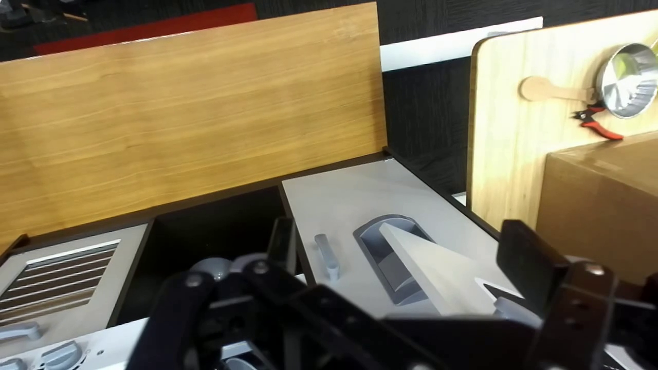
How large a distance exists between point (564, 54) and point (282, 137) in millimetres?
583

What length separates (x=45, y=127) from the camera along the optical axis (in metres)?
0.78

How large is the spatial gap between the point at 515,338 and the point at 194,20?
45.53 inches

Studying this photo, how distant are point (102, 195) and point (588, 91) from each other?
99.5 centimetres

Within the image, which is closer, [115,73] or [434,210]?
[434,210]

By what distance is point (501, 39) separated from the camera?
1.919ft

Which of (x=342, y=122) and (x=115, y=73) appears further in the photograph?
(x=342, y=122)

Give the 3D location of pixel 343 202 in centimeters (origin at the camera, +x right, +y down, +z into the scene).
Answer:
(2.8, 3.2, 75.8)

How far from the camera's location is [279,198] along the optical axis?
2.970 ft

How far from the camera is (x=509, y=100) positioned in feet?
2.06

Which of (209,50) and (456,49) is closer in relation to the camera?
(209,50)

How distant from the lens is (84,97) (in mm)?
774

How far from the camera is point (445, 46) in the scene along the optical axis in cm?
125.3

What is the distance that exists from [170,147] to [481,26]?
105.8 centimetres

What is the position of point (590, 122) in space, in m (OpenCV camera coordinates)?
(0.457, -0.113, 0.661)

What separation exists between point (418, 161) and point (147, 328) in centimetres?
142.1

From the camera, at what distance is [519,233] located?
0.14 meters

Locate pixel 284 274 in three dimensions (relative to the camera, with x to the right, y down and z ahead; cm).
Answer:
(-1.3, 2.6, 11.3)

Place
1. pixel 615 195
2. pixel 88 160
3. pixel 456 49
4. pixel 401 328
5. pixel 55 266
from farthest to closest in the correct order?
pixel 456 49, pixel 88 160, pixel 55 266, pixel 615 195, pixel 401 328

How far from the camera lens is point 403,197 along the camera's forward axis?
29.21 inches

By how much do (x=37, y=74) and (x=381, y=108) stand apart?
731 millimetres

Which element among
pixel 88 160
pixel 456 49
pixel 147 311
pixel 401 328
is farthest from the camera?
pixel 456 49

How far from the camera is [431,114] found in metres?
1.38
